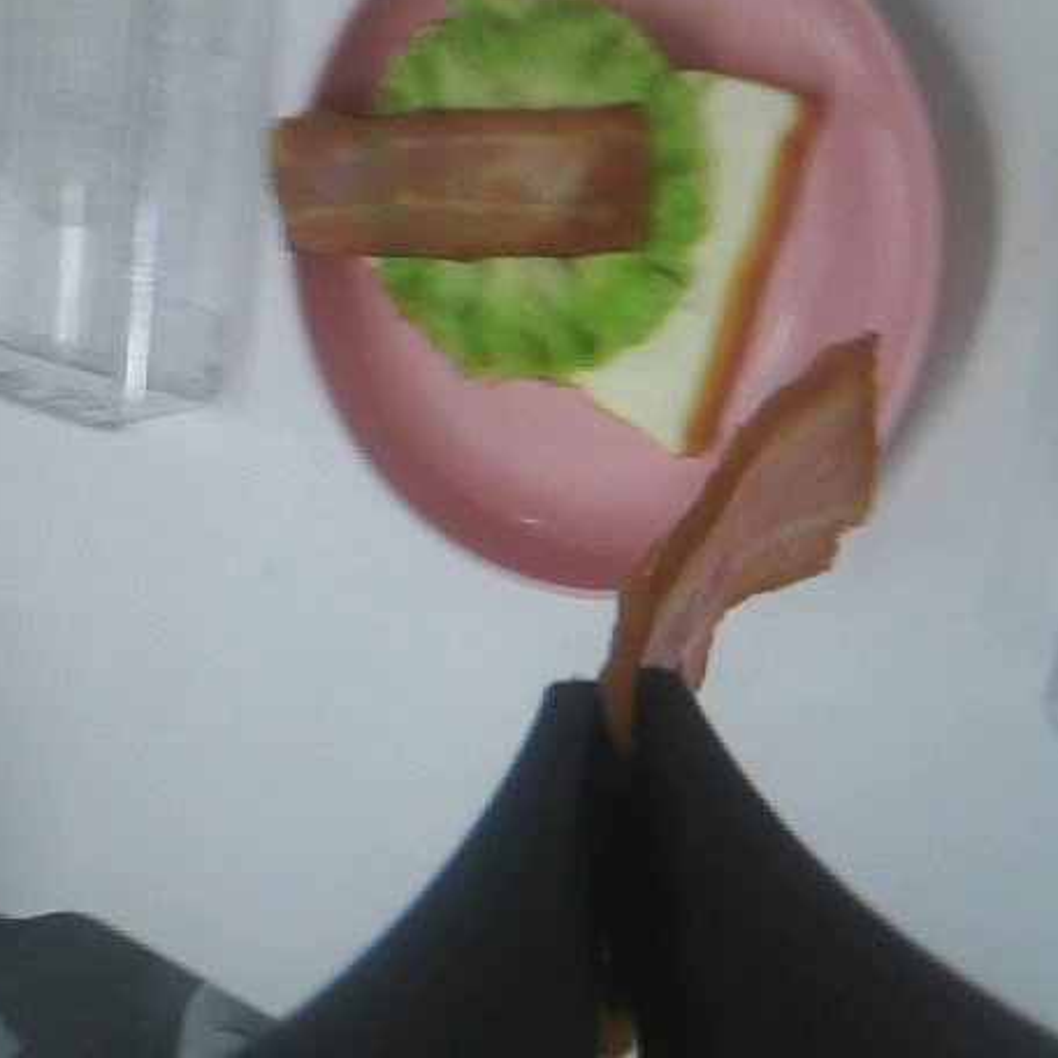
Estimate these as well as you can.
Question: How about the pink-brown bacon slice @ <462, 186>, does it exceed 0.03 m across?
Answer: Yes

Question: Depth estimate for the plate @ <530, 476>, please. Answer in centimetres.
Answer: Looks like 38 cm.

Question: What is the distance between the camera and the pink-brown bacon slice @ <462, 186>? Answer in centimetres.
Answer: The camera is 35 cm from the pink-brown bacon slice @ <462, 186>.

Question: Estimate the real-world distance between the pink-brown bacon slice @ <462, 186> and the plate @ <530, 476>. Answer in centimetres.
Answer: approx 9 cm

